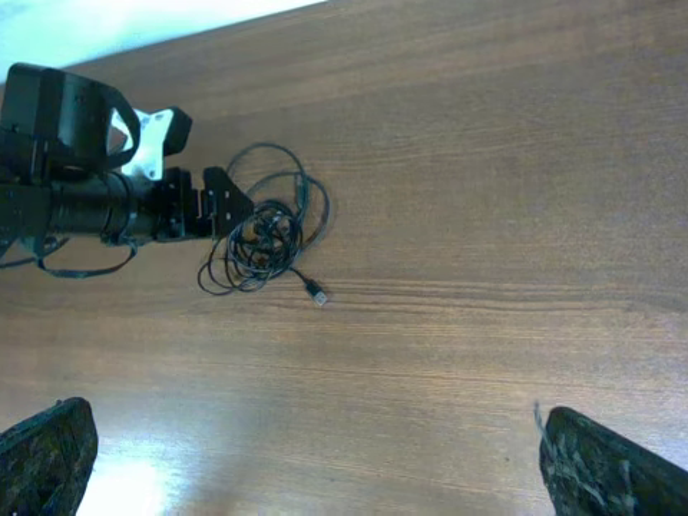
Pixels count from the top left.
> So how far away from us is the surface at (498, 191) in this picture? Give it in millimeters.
511 millimeters or so.
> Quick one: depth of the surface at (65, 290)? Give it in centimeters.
67.8 centimeters, roughly.
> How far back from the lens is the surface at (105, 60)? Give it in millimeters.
747 millimeters, roughly.
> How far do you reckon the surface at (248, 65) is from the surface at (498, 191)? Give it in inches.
About 15.3 inches.
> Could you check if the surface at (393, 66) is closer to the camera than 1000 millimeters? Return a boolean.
True
